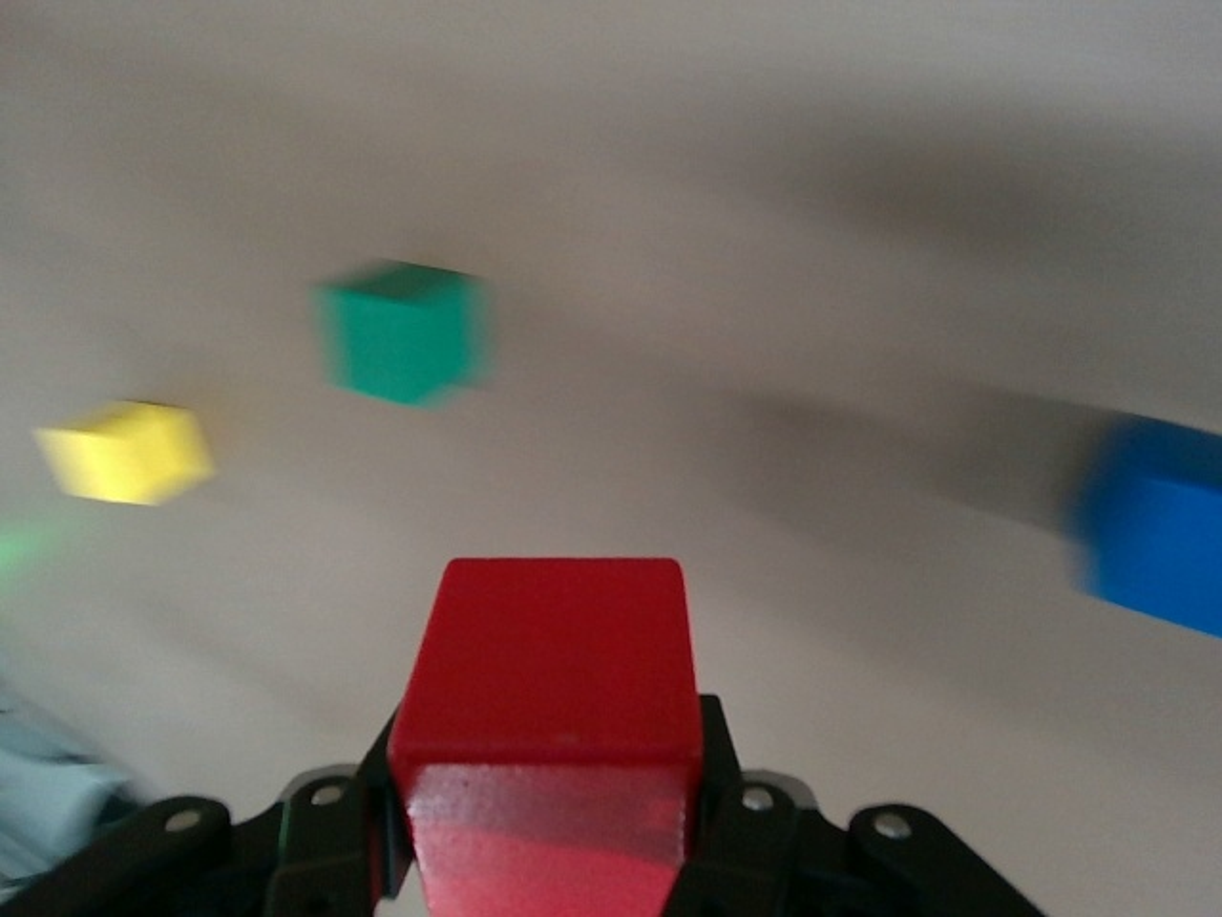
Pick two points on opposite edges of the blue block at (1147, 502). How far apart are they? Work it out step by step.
Actual size ≈ 6.8 cm
Opposite edges: (1147, 419), (1147, 612)
Apparent size = 612 - 419 = 193 px
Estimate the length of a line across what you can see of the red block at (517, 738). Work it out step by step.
Actual size ≈ 4.8 cm
Opposite edges: (392, 738), (701, 738)
Apparent size = 701 - 392 = 309 px
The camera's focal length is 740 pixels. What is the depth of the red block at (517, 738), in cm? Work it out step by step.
Distance = focal length * actual size / apparent size = 740 * 4.8 / 309 = 11.5 cm
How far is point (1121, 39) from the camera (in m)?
0.218
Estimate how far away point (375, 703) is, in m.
0.544
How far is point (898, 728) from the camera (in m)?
0.365
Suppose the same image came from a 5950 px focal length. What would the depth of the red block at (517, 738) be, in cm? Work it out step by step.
Distance = focal length * actual size / apparent size = 5950 * 4.8 / 309 = 92.4 cm
